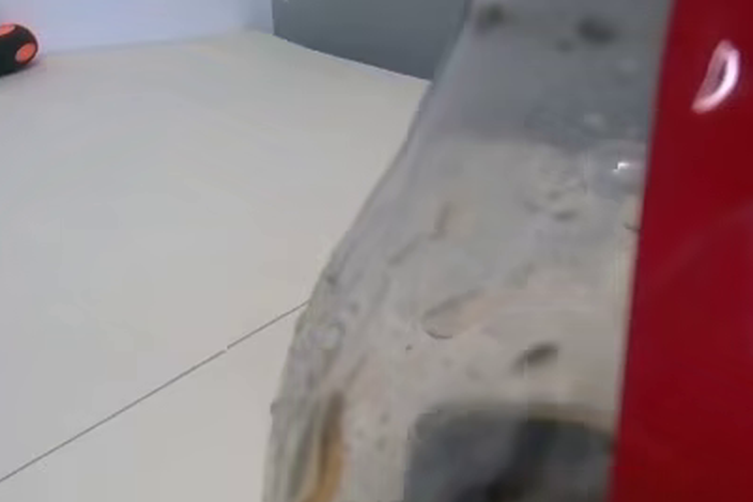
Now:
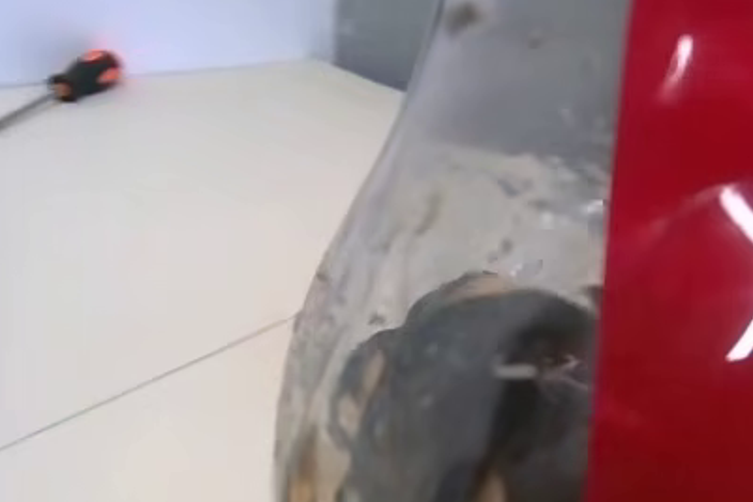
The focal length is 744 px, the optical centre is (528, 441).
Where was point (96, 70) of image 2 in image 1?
[9, 47]
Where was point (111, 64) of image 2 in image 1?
[26, 40]
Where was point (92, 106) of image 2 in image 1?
[6, 89]
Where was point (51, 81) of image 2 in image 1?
out of view
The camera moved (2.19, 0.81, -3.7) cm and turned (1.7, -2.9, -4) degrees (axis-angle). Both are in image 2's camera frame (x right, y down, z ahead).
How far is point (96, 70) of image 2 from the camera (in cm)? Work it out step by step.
In image 1: (9, 47)
Lens distortion: too large to triangulate
Depth ≈ 60.6 cm
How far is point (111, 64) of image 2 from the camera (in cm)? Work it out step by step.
In image 1: (26, 40)
Lens distortion: too large to triangulate
Depth ≈ 62.3 cm
